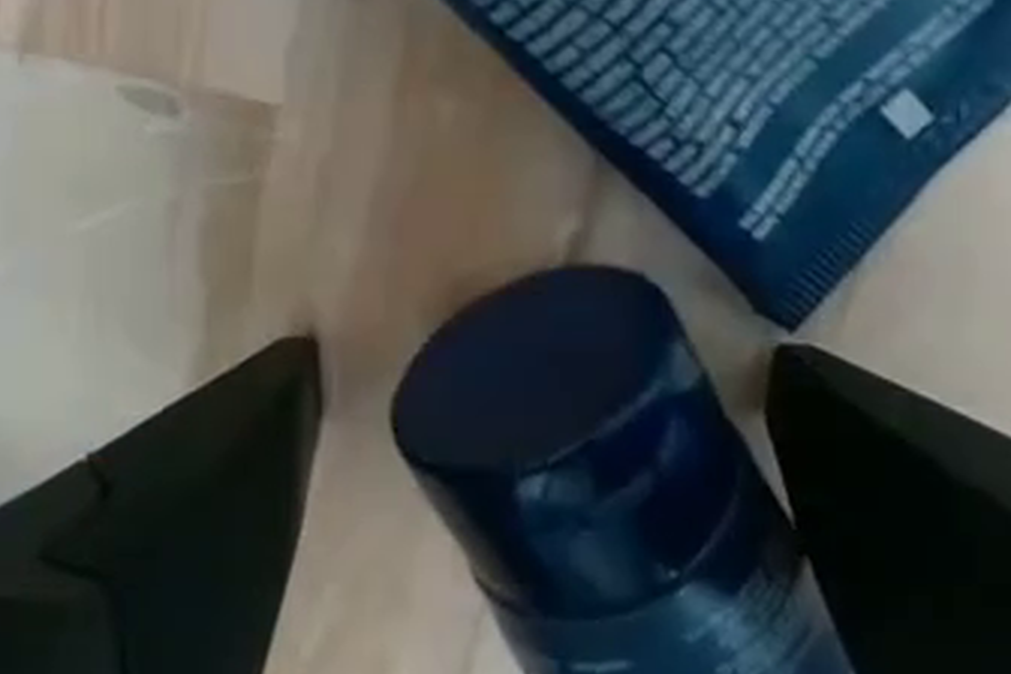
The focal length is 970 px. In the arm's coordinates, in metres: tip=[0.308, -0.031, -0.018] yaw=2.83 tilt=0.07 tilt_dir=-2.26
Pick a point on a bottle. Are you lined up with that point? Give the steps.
Bottle: pixel (567, 437)
Where the gripper would land: (545, 381)
Gap right in the image ~ -0.001 m
Gap up in the image ~ 0.007 m, after correcting for the viewing angle (in raw pixels, the point is below the landing spot)
Image right, in the arm's axes = (cos(yaw), sin(yaw)) = (cos(2.83), sin(2.83)) = (-0.952, 0.307)
Image up, in the arm's axes = (-sin(yaw), cos(yaw)) = (-0.307, -0.952)
Move = gap right * image right + gap up * image up = -0.001 * (-0.952, 0.307) + 0.007 * (-0.307, -0.952) = (-0.001, -0.007) m
Goal = tip + move = (0.308, -0.031) + (-0.001, -0.007) = (0.307, -0.038) m
Distance to move = sqrt((-0.001)**2 + (-0.007)**2) = 0.007 m
Lined up (within 0.02 m)? 0.007 < 0.02, so yes
